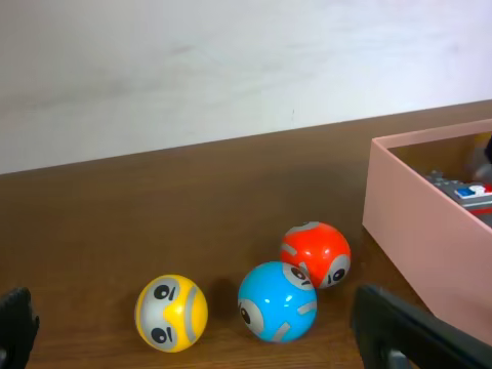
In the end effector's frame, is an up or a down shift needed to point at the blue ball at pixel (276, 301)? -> Down.
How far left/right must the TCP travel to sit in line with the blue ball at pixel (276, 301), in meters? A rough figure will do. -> Right: 0.06 m.
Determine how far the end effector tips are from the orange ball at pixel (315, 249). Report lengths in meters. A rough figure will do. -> 0.20 m.
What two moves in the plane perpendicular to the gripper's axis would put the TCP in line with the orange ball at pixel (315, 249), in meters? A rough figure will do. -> Right: 0.10 m, then down: 0.09 m.
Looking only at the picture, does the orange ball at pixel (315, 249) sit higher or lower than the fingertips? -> Higher.
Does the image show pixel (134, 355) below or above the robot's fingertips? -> Below.
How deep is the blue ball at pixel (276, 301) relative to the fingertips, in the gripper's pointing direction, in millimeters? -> 102 mm.
